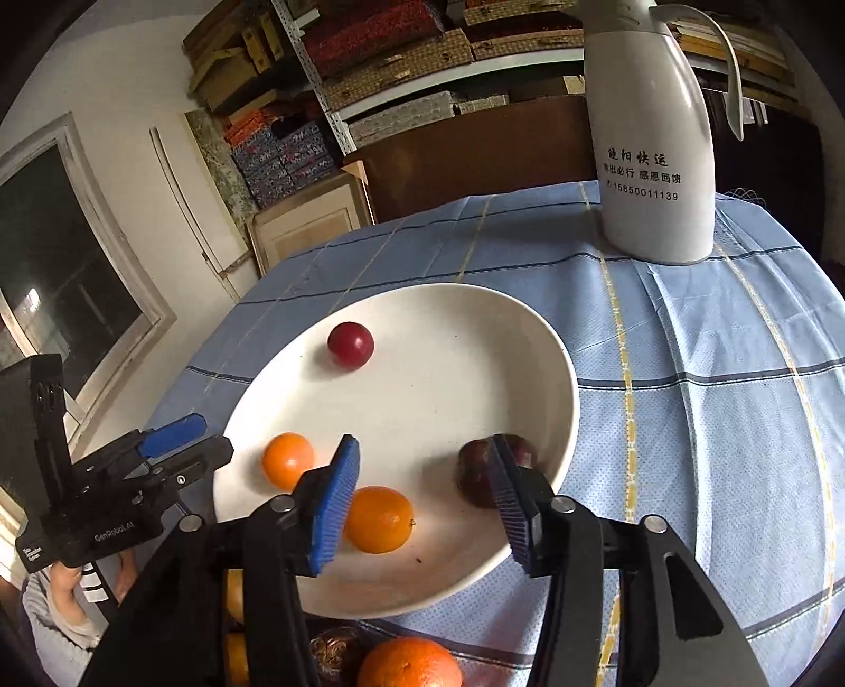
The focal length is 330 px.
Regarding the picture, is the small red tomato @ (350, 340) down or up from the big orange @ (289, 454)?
up
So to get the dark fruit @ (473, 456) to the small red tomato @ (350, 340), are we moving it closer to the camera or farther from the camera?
farther
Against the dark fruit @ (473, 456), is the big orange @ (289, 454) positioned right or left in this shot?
left
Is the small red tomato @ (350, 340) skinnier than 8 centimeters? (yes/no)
yes
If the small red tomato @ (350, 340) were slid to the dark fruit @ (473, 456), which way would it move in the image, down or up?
down
